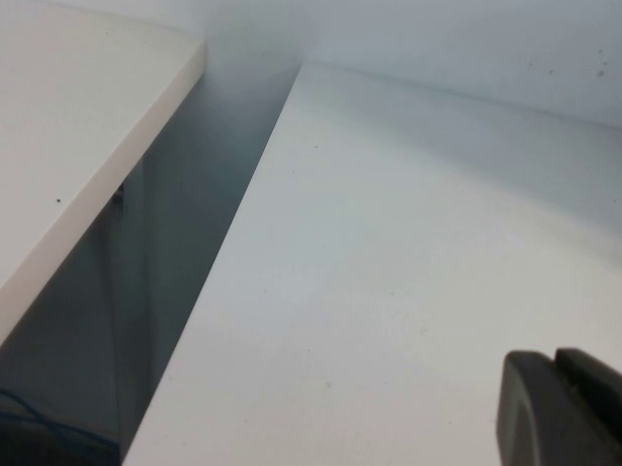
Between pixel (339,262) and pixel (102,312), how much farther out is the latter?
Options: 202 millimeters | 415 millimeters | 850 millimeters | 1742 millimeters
415 millimeters

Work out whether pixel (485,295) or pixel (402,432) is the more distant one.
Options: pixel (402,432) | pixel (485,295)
pixel (485,295)

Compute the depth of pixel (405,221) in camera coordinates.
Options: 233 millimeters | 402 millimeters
402 millimeters

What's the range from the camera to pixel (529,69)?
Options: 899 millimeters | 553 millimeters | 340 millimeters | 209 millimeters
553 millimeters

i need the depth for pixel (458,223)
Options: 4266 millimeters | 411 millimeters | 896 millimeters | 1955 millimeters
411 millimeters

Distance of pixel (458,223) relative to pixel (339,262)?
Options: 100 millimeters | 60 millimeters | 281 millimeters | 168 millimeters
100 millimeters

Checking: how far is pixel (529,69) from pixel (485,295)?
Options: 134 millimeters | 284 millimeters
284 millimeters

